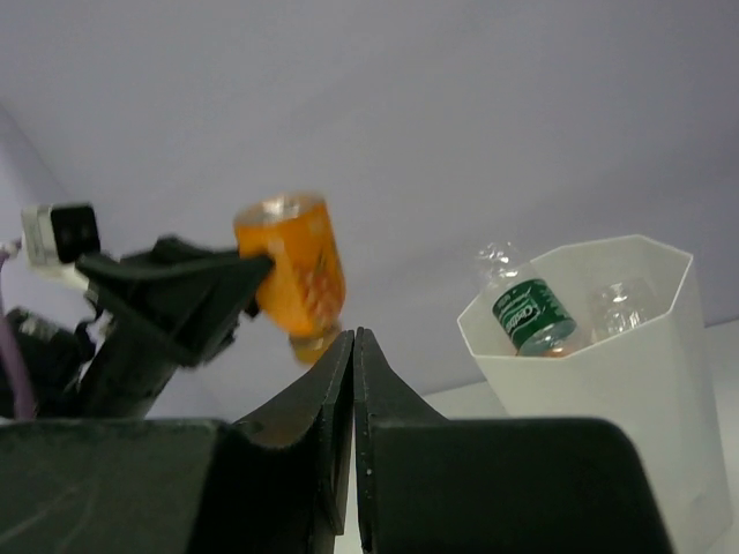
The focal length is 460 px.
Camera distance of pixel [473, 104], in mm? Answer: 672
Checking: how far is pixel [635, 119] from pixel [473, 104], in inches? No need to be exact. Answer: 9
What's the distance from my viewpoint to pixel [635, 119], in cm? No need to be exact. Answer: 62
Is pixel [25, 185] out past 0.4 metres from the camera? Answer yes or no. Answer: yes
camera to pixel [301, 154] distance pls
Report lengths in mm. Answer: 785
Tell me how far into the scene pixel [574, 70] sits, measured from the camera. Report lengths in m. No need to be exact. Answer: 0.62
